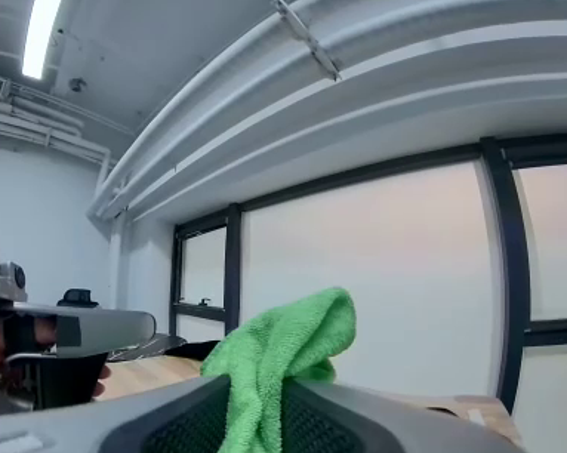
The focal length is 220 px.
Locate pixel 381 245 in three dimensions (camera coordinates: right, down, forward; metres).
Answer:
(0.507, 0.085, 1.128)

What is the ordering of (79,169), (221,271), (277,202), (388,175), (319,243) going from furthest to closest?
(79,169) → (221,271) → (277,202) → (319,243) → (388,175)

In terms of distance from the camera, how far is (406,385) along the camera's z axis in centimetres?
86.0

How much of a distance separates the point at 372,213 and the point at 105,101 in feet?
9.533

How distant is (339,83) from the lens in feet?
3.048

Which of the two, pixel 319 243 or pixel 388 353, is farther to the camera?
pixel 319 243

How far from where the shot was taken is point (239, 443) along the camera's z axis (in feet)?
0.231

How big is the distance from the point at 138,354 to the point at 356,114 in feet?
5.221

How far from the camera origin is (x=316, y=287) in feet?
4.183

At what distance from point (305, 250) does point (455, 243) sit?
805 mm

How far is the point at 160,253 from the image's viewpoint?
201.8cm

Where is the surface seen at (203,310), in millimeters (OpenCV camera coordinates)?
(-676, 700, 1720)

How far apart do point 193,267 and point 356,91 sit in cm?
187.6

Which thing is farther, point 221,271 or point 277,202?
point 221,271

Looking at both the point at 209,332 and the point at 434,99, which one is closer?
the point at 434,99

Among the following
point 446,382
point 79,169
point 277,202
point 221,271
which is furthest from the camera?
point 79,169

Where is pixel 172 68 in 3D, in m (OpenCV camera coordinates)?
(-1.005, -1.565, 1.836)

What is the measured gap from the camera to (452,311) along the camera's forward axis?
2.819 feet

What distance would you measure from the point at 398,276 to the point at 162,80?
2628 mm

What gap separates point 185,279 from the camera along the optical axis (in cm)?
204.6

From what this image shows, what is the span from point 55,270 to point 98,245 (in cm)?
58.2

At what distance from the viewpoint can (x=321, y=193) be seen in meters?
1.394

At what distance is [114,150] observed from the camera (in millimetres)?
2333
